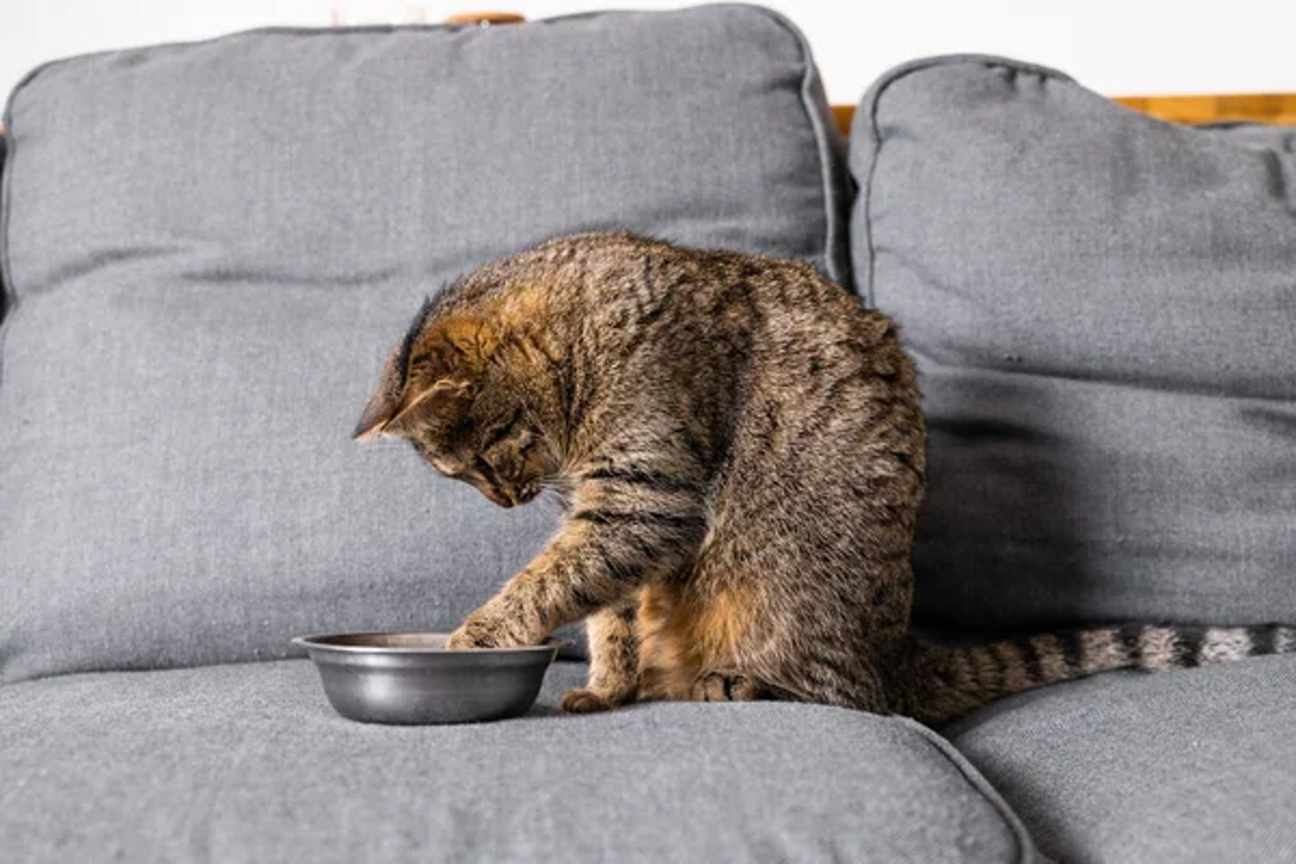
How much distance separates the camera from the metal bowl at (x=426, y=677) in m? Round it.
1.3 m
